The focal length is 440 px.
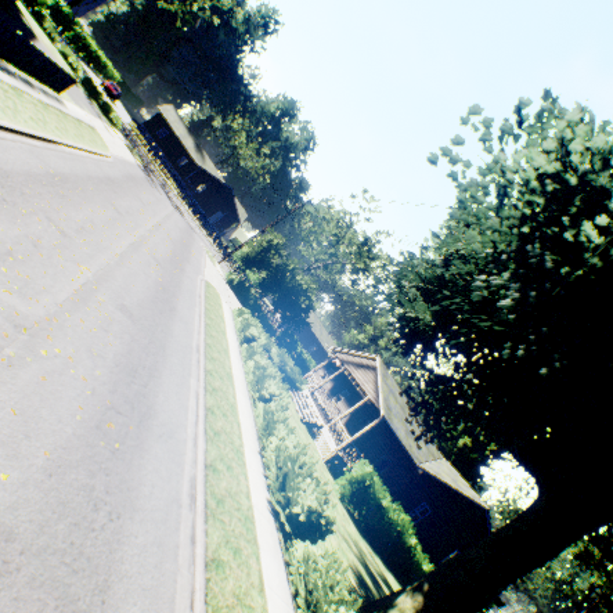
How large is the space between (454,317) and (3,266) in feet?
56.8

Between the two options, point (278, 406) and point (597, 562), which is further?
point (597, 562)

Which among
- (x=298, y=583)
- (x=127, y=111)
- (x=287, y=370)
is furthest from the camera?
(x=127, y=111)

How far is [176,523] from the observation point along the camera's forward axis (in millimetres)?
7493

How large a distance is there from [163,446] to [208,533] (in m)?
1.87

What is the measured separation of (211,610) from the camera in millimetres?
6634

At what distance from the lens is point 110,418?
25.0 feet

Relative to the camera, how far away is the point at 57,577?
4687mm

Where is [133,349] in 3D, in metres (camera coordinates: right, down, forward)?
(-4.11, 1.01, 10.50)

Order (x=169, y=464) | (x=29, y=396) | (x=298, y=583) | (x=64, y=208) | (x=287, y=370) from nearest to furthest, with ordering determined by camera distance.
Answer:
(x=29, y=396) → (x=169, y=464) → (x=298, y=583) → (x=64, y=208) → (x=287, y=370)

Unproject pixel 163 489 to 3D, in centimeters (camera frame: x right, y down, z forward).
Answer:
(-250, 320, 781)

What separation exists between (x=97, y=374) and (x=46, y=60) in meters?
17.0

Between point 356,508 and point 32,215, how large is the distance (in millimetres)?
20526

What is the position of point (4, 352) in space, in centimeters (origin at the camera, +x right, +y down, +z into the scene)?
(-420, 63, 614)

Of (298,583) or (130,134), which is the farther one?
(130,134)

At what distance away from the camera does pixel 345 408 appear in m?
38.1

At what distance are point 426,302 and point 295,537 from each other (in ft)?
34.4

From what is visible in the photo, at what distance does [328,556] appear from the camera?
11.1m

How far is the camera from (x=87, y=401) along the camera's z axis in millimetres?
7290

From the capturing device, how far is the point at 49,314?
7881mm

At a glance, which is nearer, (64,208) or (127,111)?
(64,208)

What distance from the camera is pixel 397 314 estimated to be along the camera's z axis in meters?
17.0

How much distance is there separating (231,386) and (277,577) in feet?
26.2
